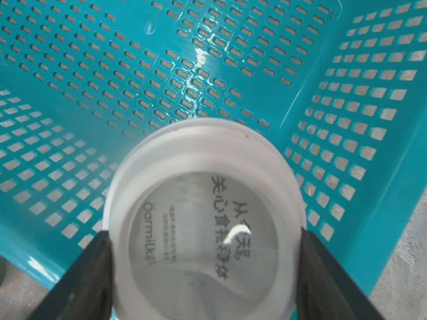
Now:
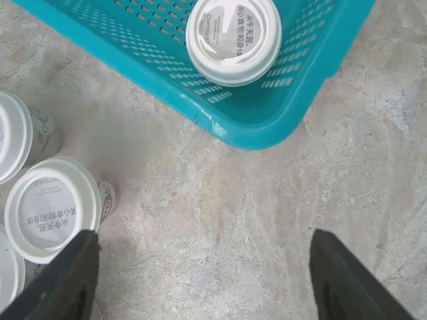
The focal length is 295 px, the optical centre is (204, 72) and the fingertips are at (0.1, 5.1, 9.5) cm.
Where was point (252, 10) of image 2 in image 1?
[246, 183]
